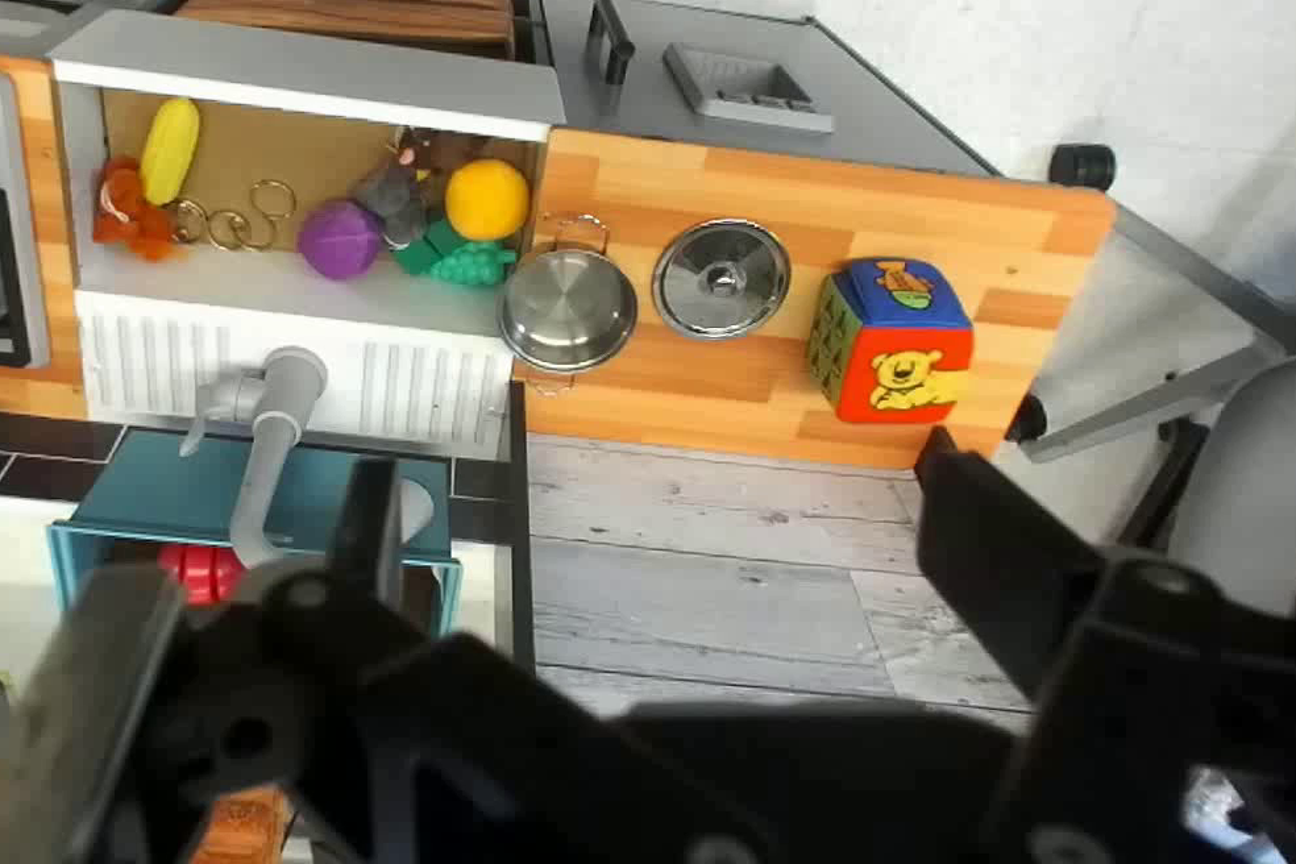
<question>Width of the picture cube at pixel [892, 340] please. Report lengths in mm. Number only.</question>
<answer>113</answer>
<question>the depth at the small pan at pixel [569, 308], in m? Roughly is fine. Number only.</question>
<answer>0.68</answer>
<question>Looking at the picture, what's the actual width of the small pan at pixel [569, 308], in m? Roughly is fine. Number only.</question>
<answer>0.10</answer>
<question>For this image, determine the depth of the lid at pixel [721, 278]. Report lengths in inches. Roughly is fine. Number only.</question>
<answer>27</answer>
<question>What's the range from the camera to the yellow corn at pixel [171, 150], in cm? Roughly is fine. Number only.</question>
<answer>72</answer>
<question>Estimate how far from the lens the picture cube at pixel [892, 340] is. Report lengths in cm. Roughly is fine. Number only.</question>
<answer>62</answer>
